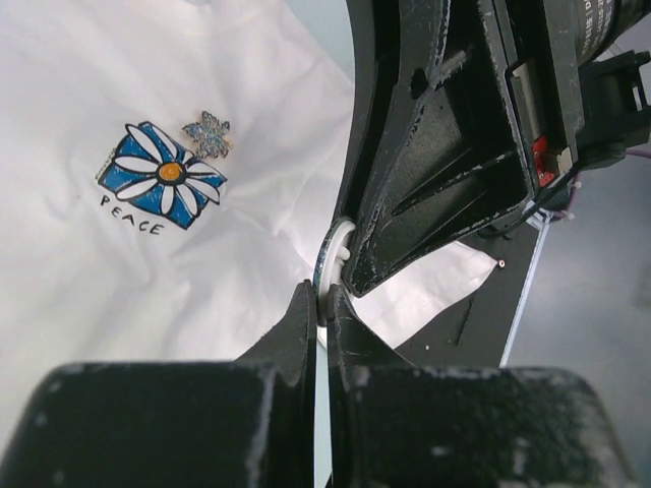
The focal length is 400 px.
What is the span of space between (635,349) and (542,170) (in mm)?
486

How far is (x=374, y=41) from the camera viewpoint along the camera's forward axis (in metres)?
0.142

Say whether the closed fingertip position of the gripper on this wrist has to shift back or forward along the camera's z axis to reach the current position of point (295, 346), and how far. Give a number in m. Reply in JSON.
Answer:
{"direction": "back", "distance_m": 0.060}

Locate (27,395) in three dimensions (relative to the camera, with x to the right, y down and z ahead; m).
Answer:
(-0.191, 0.095, 0.250)

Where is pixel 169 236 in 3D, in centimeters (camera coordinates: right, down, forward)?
(-12.1, -0.8, 30.0)

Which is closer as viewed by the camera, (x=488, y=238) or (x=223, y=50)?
(x=223, y=50)

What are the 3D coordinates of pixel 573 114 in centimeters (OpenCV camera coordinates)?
(8.6, -4.7, 13.9)

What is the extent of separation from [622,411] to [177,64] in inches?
23.68

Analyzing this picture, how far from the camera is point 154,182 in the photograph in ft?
0.984

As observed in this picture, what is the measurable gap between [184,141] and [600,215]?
51.0 centimetres

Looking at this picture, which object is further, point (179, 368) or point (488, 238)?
point (488, 238)

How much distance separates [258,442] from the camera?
0.033 m

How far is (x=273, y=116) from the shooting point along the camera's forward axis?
346mm

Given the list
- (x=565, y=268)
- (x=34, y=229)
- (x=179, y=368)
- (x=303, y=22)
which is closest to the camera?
(x=179, y=368)

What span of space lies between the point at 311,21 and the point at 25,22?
0.233 meters

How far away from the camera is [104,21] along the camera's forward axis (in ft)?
1.000

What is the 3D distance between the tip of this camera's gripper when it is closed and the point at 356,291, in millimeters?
15

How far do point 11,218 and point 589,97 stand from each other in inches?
18.04

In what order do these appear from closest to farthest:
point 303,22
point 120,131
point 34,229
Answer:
point 34,229 < point 120,131 < point 303,22

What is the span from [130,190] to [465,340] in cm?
32.7

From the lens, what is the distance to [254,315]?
312 mm

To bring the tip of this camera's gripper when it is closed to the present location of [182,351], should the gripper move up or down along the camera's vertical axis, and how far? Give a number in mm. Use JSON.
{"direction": "down", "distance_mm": 59}

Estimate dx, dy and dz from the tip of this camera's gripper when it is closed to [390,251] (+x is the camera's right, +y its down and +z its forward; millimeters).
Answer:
(26, -16, 6)

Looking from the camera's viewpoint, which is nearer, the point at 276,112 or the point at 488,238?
the point at 276,112

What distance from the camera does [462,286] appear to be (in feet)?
1.256

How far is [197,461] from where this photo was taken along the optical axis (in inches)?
1.18

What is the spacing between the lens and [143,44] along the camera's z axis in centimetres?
31.4
